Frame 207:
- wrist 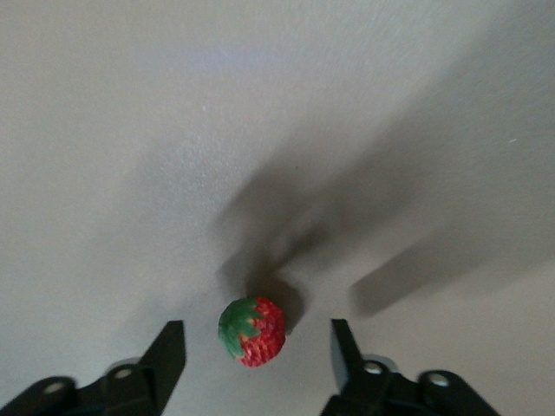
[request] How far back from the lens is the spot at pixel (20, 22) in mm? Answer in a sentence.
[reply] In camera coordinates, the spot at pixel (20, 22) has a depth of 141 millimetres.
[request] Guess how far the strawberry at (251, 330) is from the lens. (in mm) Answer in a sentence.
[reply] The strawberry at (251, 330) is at a depth of 150 millimetres.
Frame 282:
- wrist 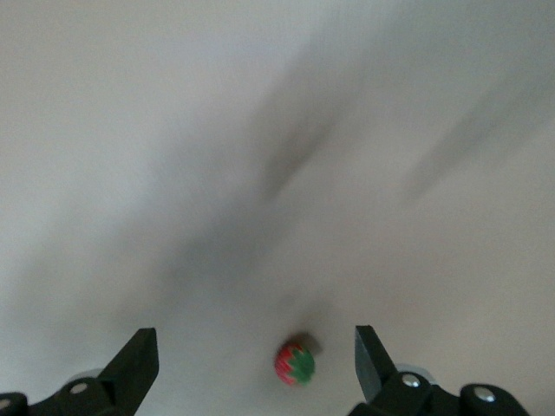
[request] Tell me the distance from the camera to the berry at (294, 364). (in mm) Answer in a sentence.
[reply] Looking through the camera, the berry at (294, 364) is about 278 millimetres away.
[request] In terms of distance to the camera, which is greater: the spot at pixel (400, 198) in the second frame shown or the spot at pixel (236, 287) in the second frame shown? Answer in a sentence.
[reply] Looking at the spot at pixel (400, 198) in the second frame shown and the spot at pixel (236, 287) in the second frame shown, the one further back is the spot at pixel (236, 287) in the second frame shown.
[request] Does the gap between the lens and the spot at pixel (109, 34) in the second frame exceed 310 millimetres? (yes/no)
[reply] No
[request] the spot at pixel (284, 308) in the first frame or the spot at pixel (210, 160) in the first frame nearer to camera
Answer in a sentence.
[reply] Looking at the spot at pixel (284, 308) in the first frame and the spot at pixel (210, 160) in the first frame, what sits nearer the lens is the spot at pixel (210, 160) in the first frame.
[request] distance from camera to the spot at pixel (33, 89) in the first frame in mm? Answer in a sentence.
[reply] The camera is separated from the spot at pixel (33, 89) in the first frame by 151 millimetres.
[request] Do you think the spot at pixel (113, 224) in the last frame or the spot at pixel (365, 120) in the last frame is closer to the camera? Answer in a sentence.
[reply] The spot at pixel (113, 224) in the last frame and the spot at pixel (365, 120) in the last frame differ in depth, and the closer of them is the spot at pixel (365, 120) in the last frame.
